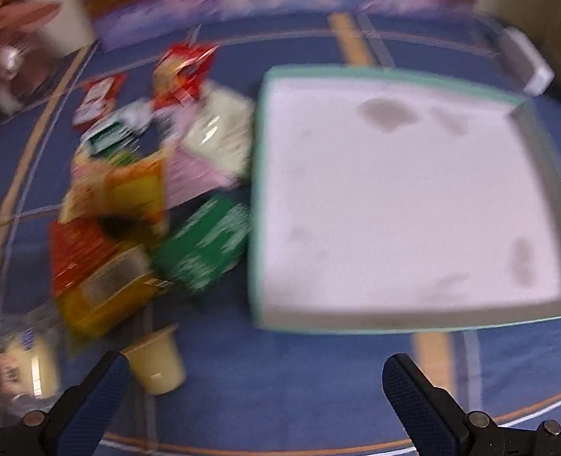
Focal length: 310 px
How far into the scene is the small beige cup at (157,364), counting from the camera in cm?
17.5 centimeters
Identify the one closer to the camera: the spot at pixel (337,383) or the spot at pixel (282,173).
The spot at pixel (337,383)
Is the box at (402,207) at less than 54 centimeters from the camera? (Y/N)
Y
